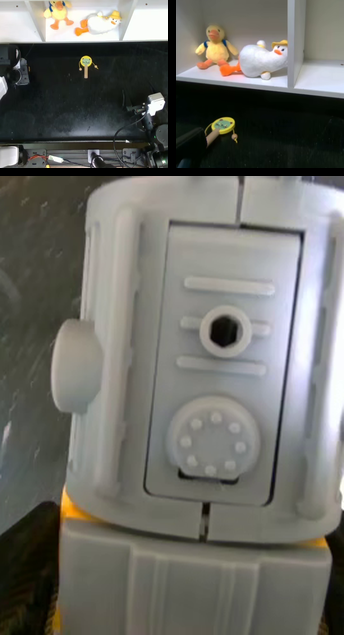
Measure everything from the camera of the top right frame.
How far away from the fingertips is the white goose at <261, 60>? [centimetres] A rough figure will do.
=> 26cm
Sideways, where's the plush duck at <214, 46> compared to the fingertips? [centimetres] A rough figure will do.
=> 19cm to the left
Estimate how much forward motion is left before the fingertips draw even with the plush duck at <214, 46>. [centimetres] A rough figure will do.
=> 36cm
